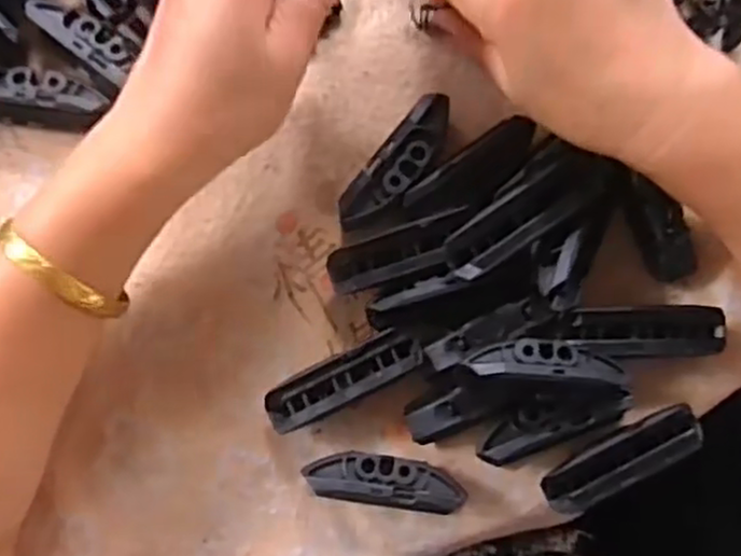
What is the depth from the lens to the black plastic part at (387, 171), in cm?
33.4
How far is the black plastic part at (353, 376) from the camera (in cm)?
33.5
